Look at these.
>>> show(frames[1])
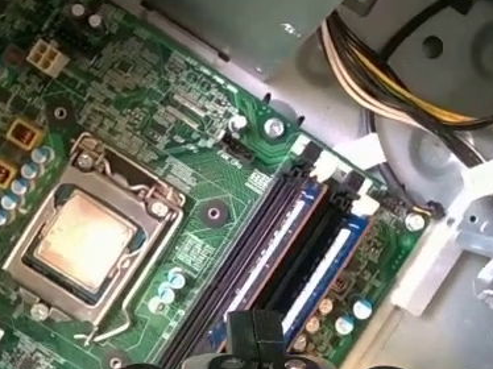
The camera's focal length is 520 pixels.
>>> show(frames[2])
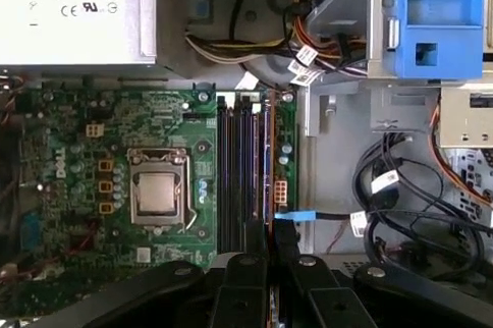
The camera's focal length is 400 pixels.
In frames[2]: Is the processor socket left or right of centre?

Left

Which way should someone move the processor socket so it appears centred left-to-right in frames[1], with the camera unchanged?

Right

